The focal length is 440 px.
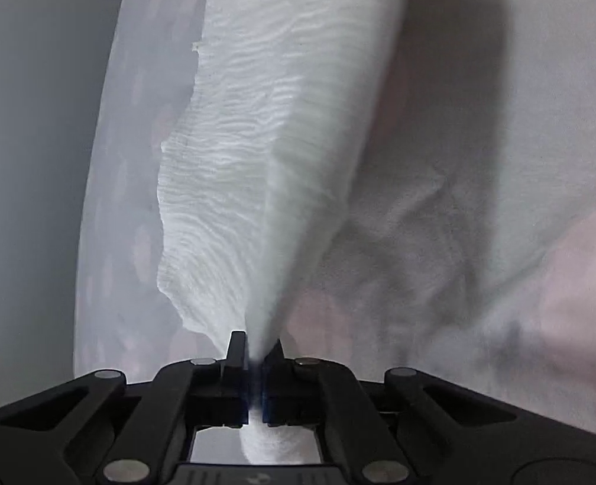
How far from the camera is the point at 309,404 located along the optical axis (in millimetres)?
101

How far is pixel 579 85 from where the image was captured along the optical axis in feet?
0.442

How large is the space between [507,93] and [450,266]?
0.077 m

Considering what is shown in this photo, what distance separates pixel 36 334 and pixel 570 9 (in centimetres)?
194.9

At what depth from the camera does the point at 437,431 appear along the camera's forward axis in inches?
2.86

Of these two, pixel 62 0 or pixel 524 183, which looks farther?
pixel 62 0

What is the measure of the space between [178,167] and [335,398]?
1.104 feet

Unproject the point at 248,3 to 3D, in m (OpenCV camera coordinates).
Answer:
(-0.034, -0.179, 0.298)

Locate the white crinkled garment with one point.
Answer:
(285, 91)

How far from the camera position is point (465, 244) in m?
0.177

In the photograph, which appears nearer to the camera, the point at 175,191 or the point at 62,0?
the point at 175,191

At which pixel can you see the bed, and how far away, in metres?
[579,137], 0.136 metres

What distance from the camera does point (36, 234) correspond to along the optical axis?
4.971 ft

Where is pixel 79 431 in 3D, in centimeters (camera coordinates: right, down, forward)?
(-3.8, 3.4, 6.7)

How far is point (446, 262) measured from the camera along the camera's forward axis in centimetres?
18.4

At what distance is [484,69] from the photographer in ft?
0.560

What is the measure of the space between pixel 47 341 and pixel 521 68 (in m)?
1.931

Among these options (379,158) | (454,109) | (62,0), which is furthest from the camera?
(62,0)

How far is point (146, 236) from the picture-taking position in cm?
54.1
